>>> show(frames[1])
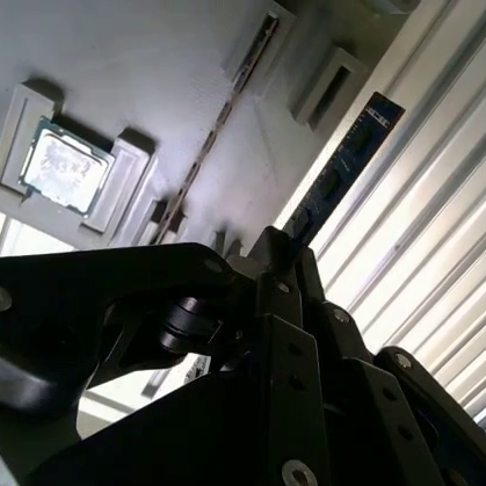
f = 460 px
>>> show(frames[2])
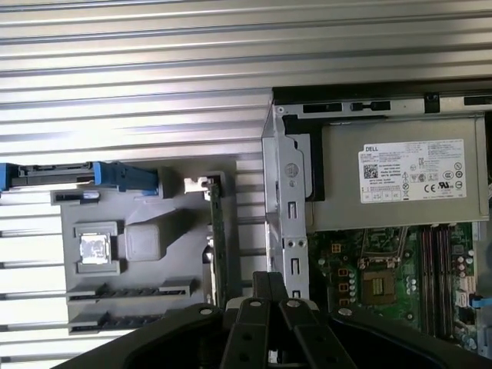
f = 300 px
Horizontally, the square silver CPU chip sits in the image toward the left.
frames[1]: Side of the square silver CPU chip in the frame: left.
